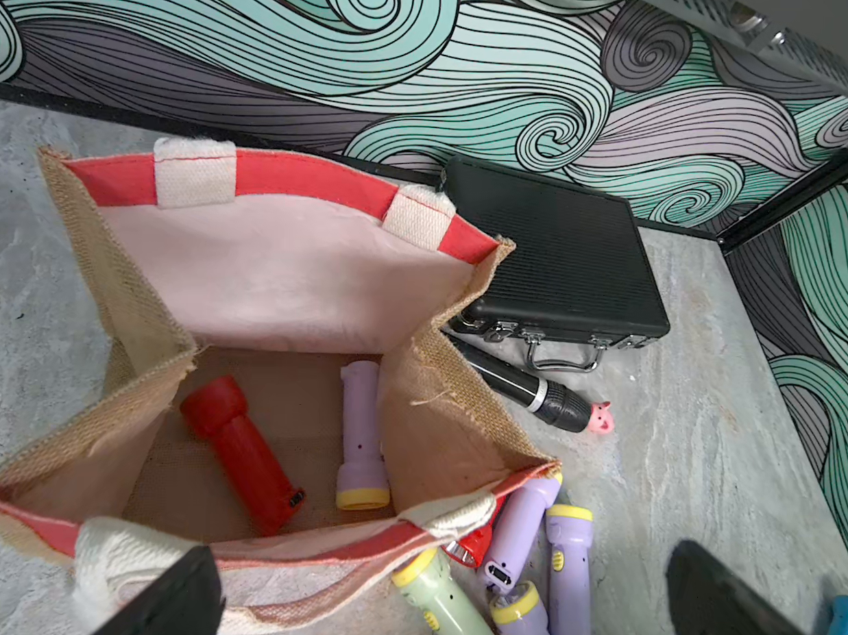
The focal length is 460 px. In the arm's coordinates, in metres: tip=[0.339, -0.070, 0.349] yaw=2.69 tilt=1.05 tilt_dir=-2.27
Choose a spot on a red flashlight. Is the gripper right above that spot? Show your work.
Red flashlight: pixel (215, 409)
Going straight down, the gripper lands at: (336, 572)
Gap right in the picture ≈ -0.070 m
Gap up in the picture ≈ 0.110 m
Picture right, in the arm's axes = (cos(yaw), sin(yaw)) = (cos(2.69), sin(2.69)) = (-0.900, 0.436)
Picture up, in the arm's axes = (-sin(yaw), cos(yaw)) = (-0.436, -0.900)
Move = gap right * picture right + gap up * picture up = -0.070 * (-0.900, 0.436) + 0.110 * (-0.436, -0.900) = (0.015, -0.130) m
Target = tip + move = (0.339, -0.070) + (0.015, -0.130) = (0.354, -0.200) m
Distance to move = sqrt(0.015^2 + (-0.130)^2) = 0.131 m
Lined up (within 0.02 m)? 0.131 >= 0.02, so no
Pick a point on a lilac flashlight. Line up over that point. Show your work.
Lilac flashlight: pixel (567, 520)
Going straight down, the gripper lands at: (336, 572)
Gap right in the picture ≈ 0.264 m
Gap up in the picture ≈ 0.048 m
Picture right, in the arm's axes = (cos(yaw), sin(yaw)) = (cos(2.69), sin(2.69)) = (-0.900, 0.436)
Picture up, in the arm's axes = (-sin(yaw), cos(yaw)) = (-0.436, -0.900)
Move = gap right * picture right + gap up * picture up = 0.264 * (-0.900, 0.436) + 0.048 * (-0.436, -0.900) = (-0.259, 0.072) m
Target = tip + move = (0.339, -0.070) + (-0.259, 0.072) = (0.080, 0.002) m
Distance to move = sqrt((-0.259)^2 + 0.072^2) = 0.269 m
Lined up already (within 0.02 m)? 0.269 >= 0.02, so no
